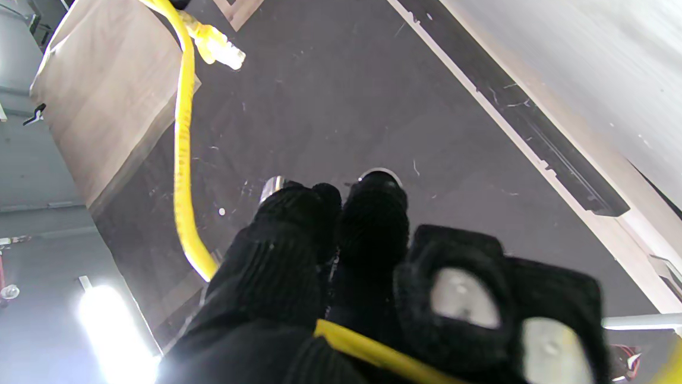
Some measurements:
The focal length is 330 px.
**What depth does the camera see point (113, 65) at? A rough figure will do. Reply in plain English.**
The estimated depth of point (113, 65) from the camera is 92 centimeters.

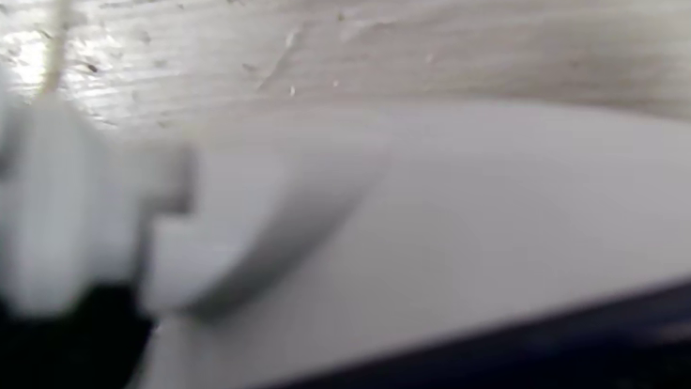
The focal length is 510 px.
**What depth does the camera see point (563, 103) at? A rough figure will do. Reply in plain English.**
The estimated depth of point (563, 103) from the camera is 11 centimeters.

